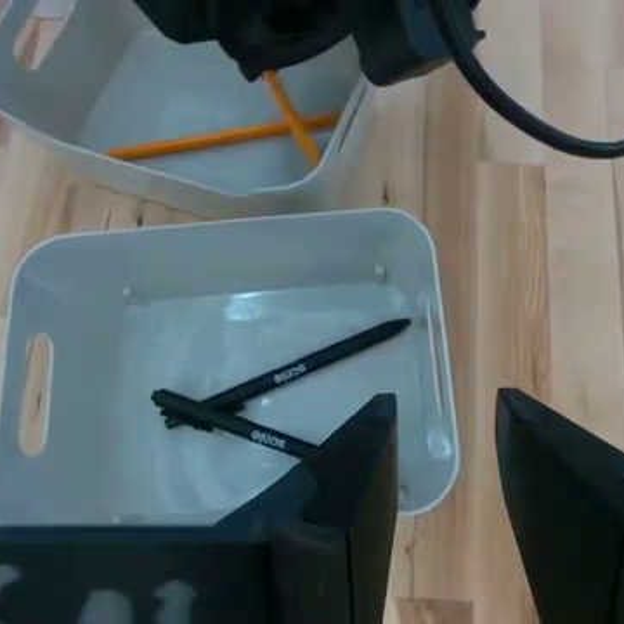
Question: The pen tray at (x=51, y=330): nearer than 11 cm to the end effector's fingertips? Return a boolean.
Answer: false

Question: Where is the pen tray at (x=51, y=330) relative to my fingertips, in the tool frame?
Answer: left by 17.8 cm / down by 4.4 cm / forward by 15.8 cm

